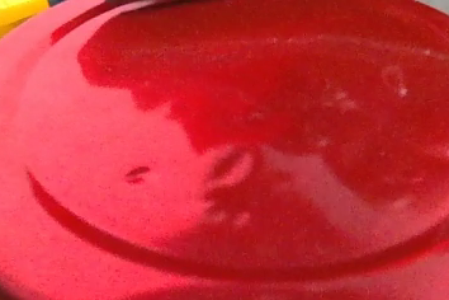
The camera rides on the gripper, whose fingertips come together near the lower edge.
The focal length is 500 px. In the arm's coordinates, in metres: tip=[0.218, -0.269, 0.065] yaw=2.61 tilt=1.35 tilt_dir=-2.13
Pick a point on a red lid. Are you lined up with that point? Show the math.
Red lid: pixel (270, 186)
Where the gripper would land, going straight down: (240, 290)
Error right in the picture ≈ -0.001 m
Error up in the picture ≈ -0.022 m, after correcting for the viewing angle (in raw pixels, the point is above the landing spot)
Picture right, in the arm's axes = (cos(yaw), sin(yaw)) = (cos(2.61), sin(2.61)) = (-0.862, 0.507)
Picture up, in the arm's axes = (-sin(yaw), cos(yaw)) = (-0.507, -0.862)
Move = error right × picture right + error up × picture up = -0.001 × (-0.862, 0.507) + (-0.022) × (-0.507, -0.862) = (0.012, 0.018) m
Goal = tip + move = (0.218, -0.269) + (0.012, 0.018) = (0.230, -0.251) m
Length of the move = √(0.012² + 0.018²) = 0.022 m
Lined up (within 0.02 m)? 0.022 ≥ 0.02, so no
